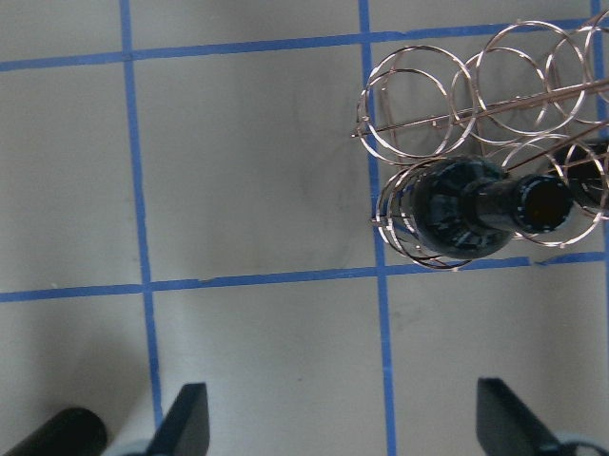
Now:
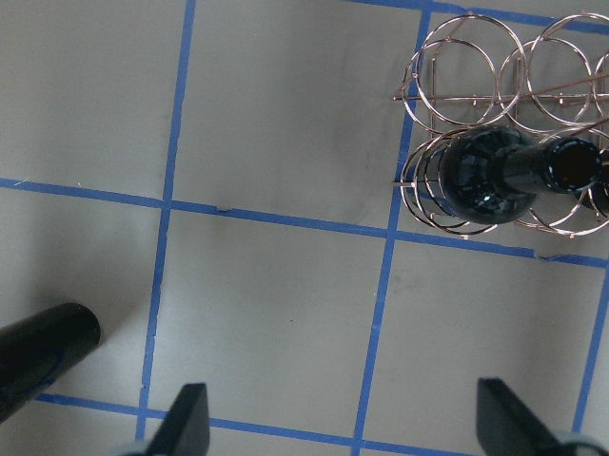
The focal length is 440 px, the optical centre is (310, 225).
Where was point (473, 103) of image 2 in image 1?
[433, 124]
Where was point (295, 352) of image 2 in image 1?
[309, 412]
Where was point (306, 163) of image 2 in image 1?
[280, 217]
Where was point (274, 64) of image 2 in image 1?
[227, 125]
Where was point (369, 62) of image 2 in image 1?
[322, 104]
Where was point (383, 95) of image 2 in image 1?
[342, 134]
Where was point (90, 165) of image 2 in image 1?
[62, 264]
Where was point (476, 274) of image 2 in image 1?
[475, 293]
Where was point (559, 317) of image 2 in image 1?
[570, 319]
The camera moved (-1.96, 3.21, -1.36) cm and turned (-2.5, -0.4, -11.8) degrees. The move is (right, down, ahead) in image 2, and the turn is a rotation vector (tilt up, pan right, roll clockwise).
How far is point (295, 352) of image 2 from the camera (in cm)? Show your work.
Same point in image 1: (309, 412)
Lens distortion: small
Without the rotation = (309, 412) rotated by (2.5, 0.4, 11.8) degrees = (276, 386)
Disparity in y = 386 - 352 = 34 px
Pixels from centre = 386 - 225 = 161 px
Depth = (focal length · move down - pixels from centre · move ahead) / disparity = (440 · 3.21 - 161 · (-1.36)) / 34 = (1412.4 - (-218.96)) / 34 = 1631.36 / 34 = 48.0 cm
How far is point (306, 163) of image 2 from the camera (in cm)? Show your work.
Same point in image 1: (280, 217)
Lens distortion: small
Without the rotation = (280, 217) rotated by (2.5, 0.4, 11.8) degrees = (287, 192)
Disparity in y = 192 - 163 = 29 px
Pixels from centre = 192 - 225 = -33 px
Depth = (focal length · move down - pixels from centre · move ahead) / disparity = (440 · 3.21 - (-33) · (-1.36)) / 29 = (1412.4 - 44.88) / 29 = 1367.52 / 29 = 47.2 cm
